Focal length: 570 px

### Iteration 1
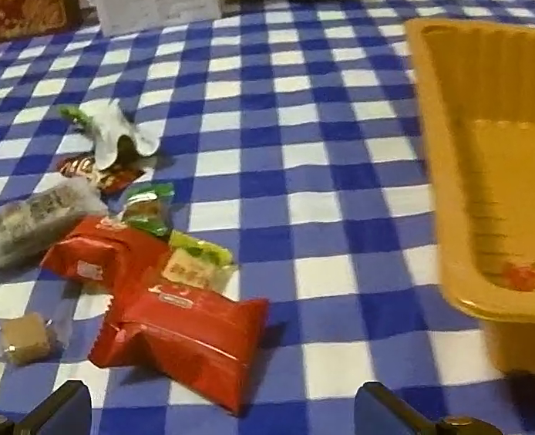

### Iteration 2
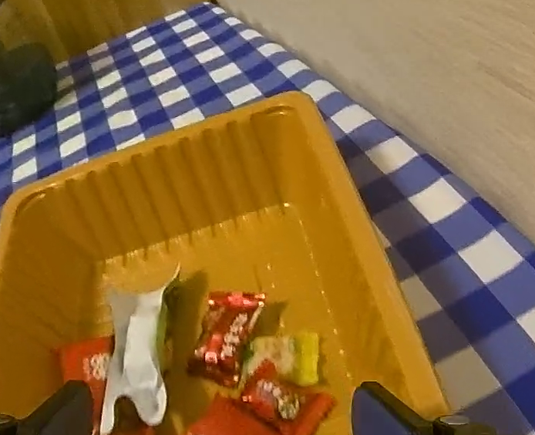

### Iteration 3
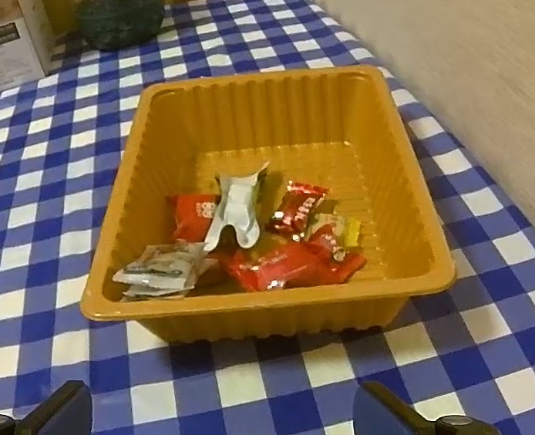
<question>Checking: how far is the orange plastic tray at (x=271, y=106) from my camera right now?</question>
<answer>20.1 in.</answer>
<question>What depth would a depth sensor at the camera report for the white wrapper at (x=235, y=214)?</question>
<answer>16.6 in.</answer>
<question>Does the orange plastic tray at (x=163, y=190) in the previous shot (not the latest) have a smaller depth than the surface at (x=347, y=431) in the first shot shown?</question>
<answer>No.</answer>
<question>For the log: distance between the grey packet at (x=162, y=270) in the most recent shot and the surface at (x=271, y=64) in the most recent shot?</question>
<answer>15.8 in.</answer>
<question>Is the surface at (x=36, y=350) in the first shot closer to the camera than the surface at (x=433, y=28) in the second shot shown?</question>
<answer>Yes.</answer>
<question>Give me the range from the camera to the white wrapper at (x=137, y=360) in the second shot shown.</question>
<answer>11.1 in.</answer>
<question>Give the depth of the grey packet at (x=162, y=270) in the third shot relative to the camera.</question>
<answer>12.7 in.</answer>
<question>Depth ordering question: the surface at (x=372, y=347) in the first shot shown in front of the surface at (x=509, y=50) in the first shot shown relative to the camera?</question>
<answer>Yes.</answer>
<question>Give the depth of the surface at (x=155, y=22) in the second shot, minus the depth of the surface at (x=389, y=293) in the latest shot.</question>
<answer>16.2 in.</answer>
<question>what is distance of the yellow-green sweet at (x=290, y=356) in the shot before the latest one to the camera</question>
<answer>10.9 in.</answer>
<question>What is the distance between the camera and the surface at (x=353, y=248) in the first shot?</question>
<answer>11.3 in.</answer>
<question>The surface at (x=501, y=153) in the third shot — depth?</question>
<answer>17.7 in.</answer>
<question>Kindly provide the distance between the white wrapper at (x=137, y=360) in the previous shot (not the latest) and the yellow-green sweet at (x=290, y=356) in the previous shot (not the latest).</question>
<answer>3.1 in.</answer>
